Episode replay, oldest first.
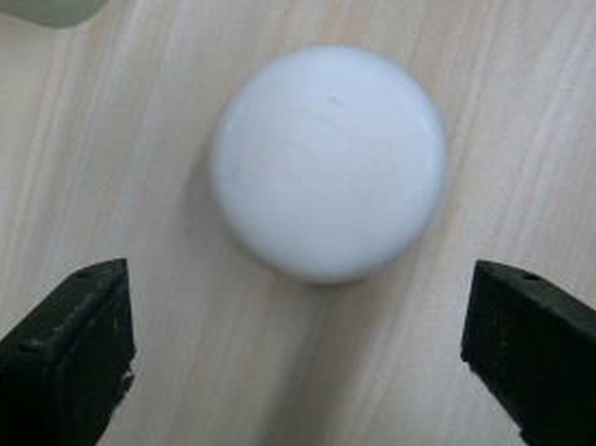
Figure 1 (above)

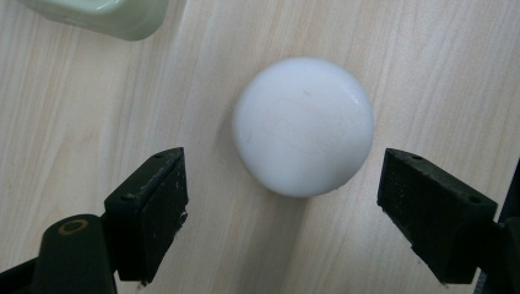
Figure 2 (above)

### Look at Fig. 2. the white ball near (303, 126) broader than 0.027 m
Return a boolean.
true

